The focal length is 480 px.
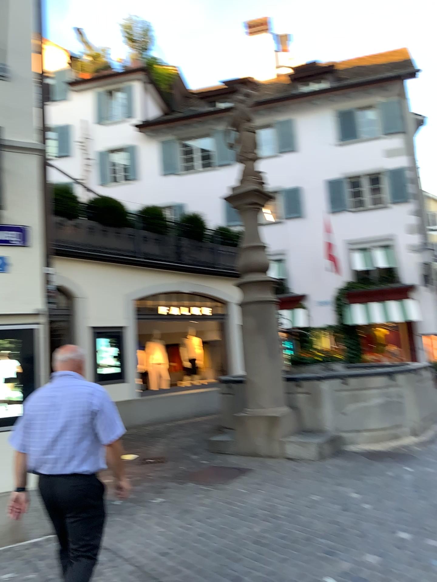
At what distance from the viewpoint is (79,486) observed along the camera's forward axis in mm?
2691

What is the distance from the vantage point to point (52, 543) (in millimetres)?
4023

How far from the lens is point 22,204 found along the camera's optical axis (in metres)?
4.72

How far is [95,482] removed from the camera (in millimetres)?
2793

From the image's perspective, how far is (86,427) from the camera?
9.12ft

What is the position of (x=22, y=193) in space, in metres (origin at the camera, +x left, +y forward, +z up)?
(1.90, 4.72, 0.90)

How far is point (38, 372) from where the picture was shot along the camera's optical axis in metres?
4.69

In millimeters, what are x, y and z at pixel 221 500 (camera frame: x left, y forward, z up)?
(-32, 4633, -2069)

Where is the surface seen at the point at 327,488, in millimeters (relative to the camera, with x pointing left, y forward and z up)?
(-1090, 4773, -2019)

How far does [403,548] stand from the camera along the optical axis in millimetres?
3535

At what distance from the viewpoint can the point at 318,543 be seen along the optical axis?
3.67m

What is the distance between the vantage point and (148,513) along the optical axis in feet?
14.6

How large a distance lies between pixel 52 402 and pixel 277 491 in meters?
2.92

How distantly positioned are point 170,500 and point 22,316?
228cm
